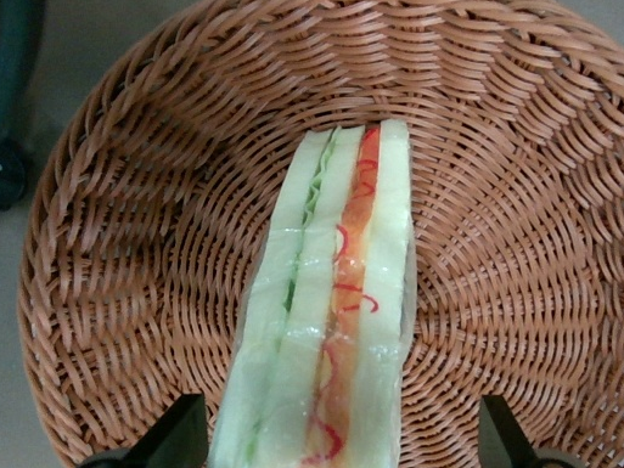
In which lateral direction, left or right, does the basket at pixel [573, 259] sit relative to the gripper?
It's right for the basket at pixel [573, 259].

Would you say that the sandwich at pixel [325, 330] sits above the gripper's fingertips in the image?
Yes.

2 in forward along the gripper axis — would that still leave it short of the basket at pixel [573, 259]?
yes

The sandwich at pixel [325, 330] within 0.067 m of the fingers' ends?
yes

